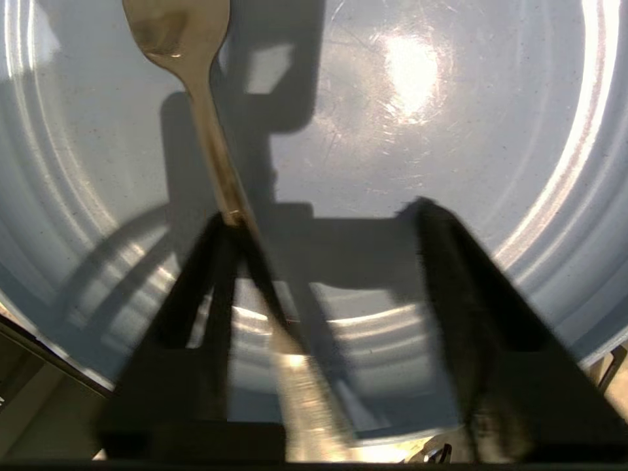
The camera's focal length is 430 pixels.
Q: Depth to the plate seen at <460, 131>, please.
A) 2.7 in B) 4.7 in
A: B) 4.7 in
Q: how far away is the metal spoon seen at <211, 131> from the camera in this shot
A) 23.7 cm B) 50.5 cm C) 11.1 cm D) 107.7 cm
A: C) 11.1 cm
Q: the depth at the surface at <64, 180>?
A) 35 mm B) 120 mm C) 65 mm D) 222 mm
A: B) 120 mm
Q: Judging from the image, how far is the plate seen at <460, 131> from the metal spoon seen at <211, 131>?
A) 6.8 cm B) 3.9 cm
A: A) 6.8 cm
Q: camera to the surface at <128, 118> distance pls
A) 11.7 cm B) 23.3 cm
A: A) 11.7 cm
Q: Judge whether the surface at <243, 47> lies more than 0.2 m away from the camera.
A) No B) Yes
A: A) No
